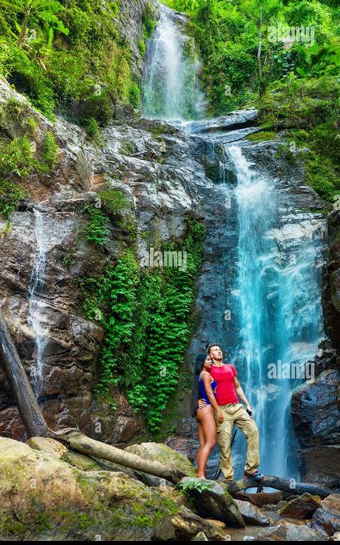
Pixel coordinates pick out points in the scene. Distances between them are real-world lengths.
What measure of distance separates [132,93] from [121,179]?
9357 mm

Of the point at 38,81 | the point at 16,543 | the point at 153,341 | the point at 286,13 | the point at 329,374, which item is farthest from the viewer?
the point at 286,13

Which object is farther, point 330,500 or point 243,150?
point 243,150

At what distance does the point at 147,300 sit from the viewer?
406 inches

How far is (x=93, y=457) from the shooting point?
16.2ft

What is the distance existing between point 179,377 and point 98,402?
2.40 metres

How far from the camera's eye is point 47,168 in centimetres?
1026

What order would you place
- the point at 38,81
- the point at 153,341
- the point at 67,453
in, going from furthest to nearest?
the point at 38,81 → the point at 153,341 → the point at 67,453

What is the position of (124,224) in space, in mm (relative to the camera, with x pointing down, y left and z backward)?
(-1322, 1250, -10538)

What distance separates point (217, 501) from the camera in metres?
4.57

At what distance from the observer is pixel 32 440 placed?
194 inches

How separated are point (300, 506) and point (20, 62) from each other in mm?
13435

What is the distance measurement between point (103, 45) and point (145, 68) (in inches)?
194

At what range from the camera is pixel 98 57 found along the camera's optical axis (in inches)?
671

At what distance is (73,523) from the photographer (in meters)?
3.37

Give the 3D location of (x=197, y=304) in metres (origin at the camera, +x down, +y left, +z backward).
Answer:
(0.95, -0.79, -11.19)

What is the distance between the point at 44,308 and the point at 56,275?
0.95 m

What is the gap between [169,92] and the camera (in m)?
22.5

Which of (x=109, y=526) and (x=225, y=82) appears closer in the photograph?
(x=109, y=526)

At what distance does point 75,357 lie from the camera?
8161 millimetres

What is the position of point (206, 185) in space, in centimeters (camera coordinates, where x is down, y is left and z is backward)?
(-321, -135, -1427)

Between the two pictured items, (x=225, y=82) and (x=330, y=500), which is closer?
(x=330, y=500)

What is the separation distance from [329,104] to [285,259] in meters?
8.84
